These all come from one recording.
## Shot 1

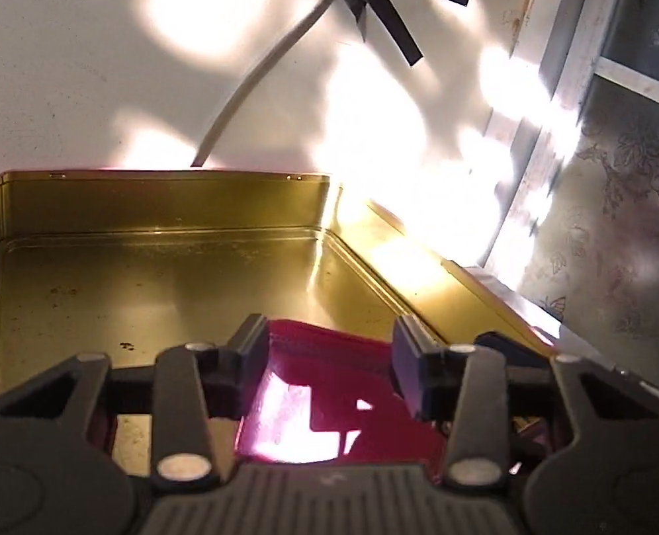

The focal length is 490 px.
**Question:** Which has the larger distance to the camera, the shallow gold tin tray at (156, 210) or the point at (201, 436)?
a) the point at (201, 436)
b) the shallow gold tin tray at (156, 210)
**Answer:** b) the shallow gold tin tray at (156, 210)

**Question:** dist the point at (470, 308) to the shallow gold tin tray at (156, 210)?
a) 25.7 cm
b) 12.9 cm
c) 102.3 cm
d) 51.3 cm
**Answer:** a) 25.7 cm

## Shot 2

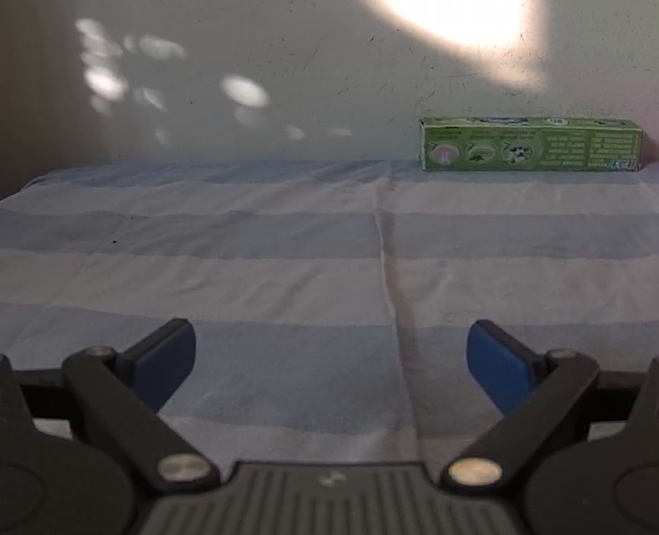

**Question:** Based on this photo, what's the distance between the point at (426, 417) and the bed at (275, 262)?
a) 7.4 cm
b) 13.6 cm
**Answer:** b) 13.6 cm

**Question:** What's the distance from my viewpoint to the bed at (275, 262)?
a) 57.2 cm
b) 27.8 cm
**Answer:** b) 27.8 cm

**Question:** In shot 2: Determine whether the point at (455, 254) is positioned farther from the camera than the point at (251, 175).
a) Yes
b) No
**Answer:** b) No

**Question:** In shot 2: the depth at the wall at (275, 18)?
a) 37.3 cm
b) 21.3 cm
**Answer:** a) 37.3 cm

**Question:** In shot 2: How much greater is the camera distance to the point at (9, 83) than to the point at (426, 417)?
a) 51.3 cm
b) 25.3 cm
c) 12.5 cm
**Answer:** b) 25.3 cm

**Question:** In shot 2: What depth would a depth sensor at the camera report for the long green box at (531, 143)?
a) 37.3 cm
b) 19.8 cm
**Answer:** a) 37.3 cm

